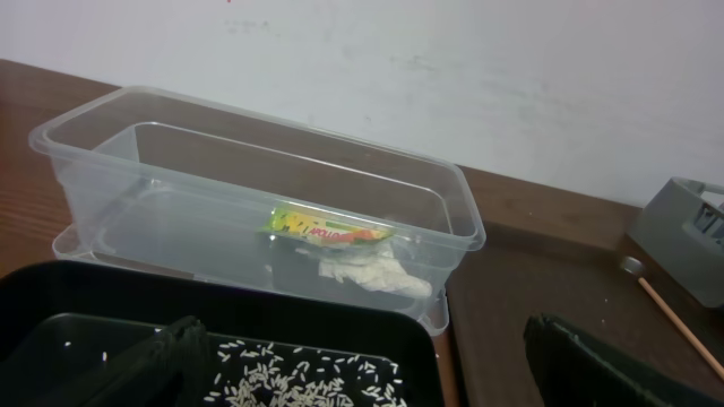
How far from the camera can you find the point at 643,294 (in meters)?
0.428

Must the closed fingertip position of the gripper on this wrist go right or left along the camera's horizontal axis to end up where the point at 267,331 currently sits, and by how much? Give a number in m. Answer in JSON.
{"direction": "left", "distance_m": 0.069}

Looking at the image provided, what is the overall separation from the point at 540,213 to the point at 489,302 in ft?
0.830

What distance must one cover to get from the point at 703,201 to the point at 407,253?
448 millimetres

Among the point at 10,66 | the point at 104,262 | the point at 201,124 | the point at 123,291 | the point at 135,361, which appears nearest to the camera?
the point at 135,361

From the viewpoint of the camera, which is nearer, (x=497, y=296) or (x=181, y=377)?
(x=181, y=377)

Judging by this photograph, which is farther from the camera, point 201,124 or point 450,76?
point 450,76

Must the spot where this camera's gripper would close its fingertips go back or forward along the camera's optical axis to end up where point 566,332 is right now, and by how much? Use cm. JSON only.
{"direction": "back", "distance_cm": 1.8}

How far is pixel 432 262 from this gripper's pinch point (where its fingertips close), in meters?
0.188

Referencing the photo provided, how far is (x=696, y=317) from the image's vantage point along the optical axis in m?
0.415

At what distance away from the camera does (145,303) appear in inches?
9.69

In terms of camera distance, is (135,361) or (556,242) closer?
(135,361)

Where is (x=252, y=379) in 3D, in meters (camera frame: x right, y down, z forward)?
(-0.073, 0.114, 0.238)

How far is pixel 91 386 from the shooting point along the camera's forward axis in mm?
61

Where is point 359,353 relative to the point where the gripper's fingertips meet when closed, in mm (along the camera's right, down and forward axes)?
(-3, 77, 178)

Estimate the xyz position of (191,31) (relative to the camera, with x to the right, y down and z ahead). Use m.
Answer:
(-0.247, -0.247, 0.519)

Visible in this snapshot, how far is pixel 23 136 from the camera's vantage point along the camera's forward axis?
0.398m

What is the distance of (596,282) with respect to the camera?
0.430 meters

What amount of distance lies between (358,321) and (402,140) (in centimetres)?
39.3

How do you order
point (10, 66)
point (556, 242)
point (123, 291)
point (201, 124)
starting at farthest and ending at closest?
point (10, 66) > point (556, 242) > point (201, 124) > point (123, 291)

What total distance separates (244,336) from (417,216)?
204 millimetres

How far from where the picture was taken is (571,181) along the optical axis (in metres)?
0.636

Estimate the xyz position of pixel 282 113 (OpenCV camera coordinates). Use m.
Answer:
(-0.131, -0.143, 0.581)

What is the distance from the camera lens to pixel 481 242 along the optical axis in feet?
0.854

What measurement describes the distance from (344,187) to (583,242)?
0.349 meters

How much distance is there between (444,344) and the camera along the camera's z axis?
0.300 metres

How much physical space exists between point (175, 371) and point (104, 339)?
0.674 feet
